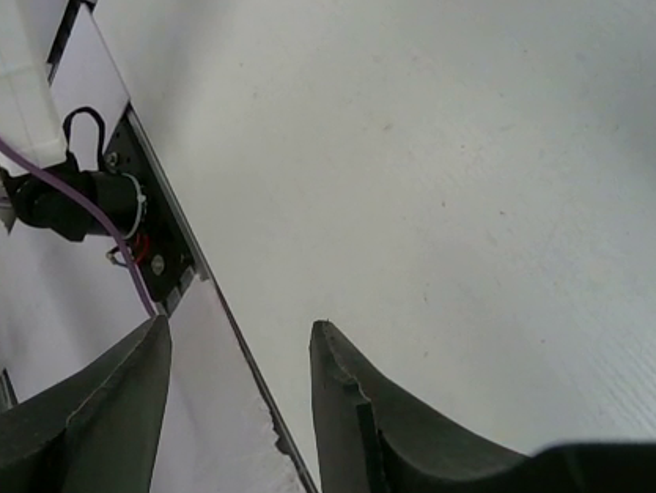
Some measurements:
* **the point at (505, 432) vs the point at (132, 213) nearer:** The point at (505, 432)
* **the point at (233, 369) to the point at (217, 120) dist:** 21 cm
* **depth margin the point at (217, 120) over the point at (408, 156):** 14 cm
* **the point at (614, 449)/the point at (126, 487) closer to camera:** The point at (614, 449)
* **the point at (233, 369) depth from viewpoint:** 50 cm
